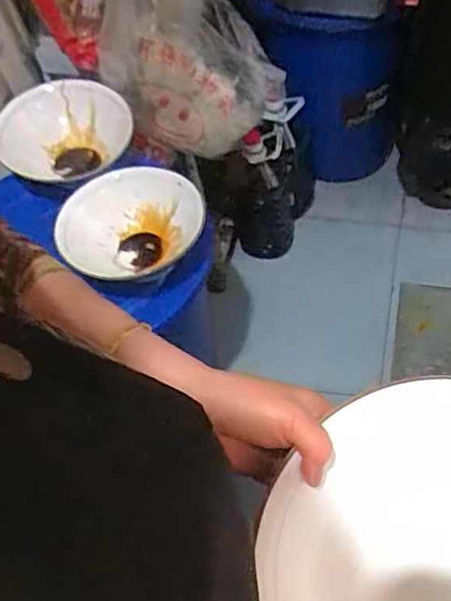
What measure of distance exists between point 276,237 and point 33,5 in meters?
0.685

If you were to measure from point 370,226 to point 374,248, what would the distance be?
62 millimetres

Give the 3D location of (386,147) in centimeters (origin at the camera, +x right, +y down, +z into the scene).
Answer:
(43.3, -37.5, 164.8)

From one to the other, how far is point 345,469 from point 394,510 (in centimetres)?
4.8

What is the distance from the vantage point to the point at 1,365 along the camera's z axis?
0.222 meters

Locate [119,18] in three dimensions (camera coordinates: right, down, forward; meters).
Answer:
(-0.154, -0.439, 1.221)

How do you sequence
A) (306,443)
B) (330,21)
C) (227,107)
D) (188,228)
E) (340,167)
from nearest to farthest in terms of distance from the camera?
(306,443) → (188,228) → (227,107) → (330,21) → (340,167)

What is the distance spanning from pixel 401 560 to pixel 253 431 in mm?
141

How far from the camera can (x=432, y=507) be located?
0.372m

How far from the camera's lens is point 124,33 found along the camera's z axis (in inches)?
47.78

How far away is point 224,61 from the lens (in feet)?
4.007

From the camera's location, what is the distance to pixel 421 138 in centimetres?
157.3

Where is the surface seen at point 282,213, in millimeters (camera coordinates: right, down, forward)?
(161, -200, 1633)

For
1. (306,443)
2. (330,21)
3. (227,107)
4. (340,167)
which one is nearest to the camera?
(306,443)

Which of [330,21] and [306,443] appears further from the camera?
[330,21]

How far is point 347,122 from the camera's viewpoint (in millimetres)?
1649

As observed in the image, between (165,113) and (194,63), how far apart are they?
0.325 feet

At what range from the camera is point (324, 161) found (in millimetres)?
1746

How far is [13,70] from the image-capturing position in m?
1.310

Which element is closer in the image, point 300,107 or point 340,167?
point 300,107

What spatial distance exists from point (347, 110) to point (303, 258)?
0.388 metres

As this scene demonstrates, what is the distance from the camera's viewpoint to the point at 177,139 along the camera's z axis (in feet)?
4.108

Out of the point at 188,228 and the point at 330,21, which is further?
the point at 330,21
